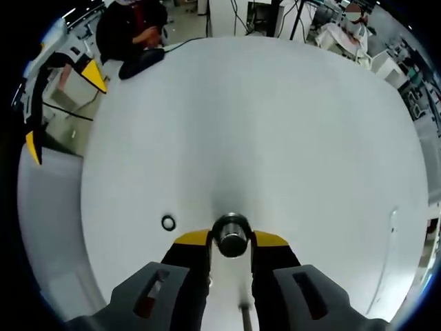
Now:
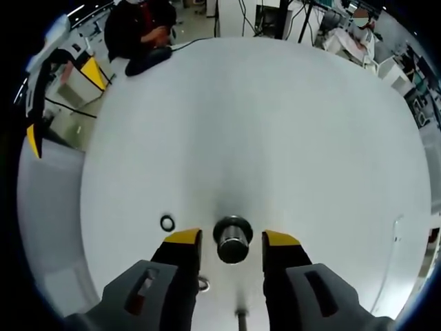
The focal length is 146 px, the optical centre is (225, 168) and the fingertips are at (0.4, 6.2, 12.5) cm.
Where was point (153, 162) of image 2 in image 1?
[152, 164]
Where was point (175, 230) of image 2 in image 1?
[179, 230]
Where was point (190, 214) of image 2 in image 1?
[190, 213]
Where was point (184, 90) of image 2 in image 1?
[178, 92]
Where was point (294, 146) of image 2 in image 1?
[286, 145]
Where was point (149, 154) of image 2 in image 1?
[147, 156]
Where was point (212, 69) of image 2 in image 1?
[205, 70]
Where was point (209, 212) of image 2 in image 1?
[208, 210]
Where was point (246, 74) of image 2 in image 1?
[239, 74]
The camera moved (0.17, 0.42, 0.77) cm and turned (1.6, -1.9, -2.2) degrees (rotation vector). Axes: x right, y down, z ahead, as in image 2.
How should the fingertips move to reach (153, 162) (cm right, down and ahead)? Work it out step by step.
Match in image 1: (152, 164)
Lens distortion: small
Without the rotation = (152, 164) rotated by (-1.6, 1.9, 2.2) degrees = (158, 165)
Disparity in x = 158 - 153 = 5 px, too small to triangulate
Depth ≈ 16.3 cm
Right of the camera ≈ -8.8 cm
Down from the camera ≈ -0.8 cm
From the fingertips = (right, down, depth) - fingertips = (-8.8, -0.8, 16.3) - (0.4, 6.2, 12.5) = (-9.2, -7.0, 3.8) cm
Between the fingers? no
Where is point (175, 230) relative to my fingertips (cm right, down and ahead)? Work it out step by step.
Match in image 1: (179, 230)
Lens distortion: too large to triangulate
Depth ≈ 14.1 cm
Right of the camera ≈ -5.3 cm
Down from the camera ≈ 6.6 cm
From the fingertips = (right, down, depth) - fingertips = (-5.3, 6.6, 14.1) - (0.4, 6.2, 12.5) = (-5.7, 0.4, 1.6) cm
Between the fingers? no
